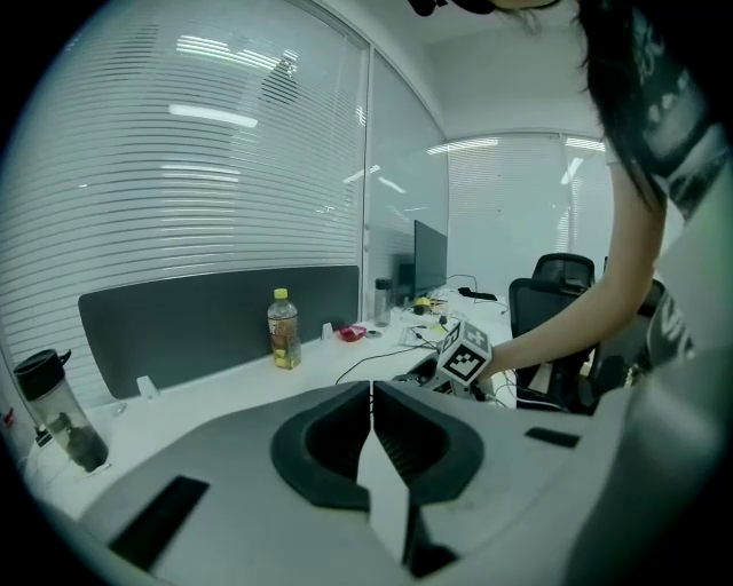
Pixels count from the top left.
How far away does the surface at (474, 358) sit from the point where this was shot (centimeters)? About 24 centimeters
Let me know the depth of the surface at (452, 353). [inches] About 10 inches
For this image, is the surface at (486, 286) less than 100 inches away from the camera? Yes
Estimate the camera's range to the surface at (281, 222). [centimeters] About 45 centimeters
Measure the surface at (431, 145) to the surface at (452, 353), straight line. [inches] About 64 inches
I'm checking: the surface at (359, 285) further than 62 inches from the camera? No
